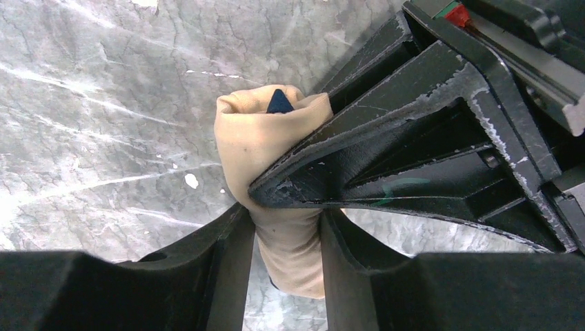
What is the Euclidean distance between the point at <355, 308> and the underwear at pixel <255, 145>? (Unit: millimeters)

62 millimeters.

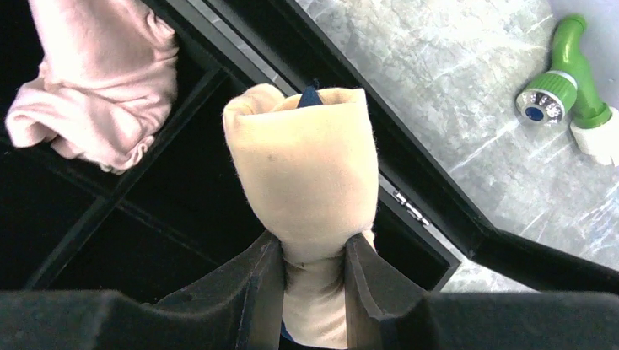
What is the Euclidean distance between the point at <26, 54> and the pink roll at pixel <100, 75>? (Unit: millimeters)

49 millimeters.

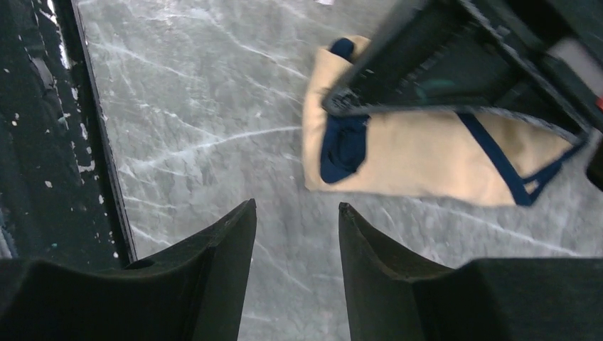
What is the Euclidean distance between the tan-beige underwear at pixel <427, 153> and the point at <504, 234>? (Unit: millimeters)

107 millimeters.

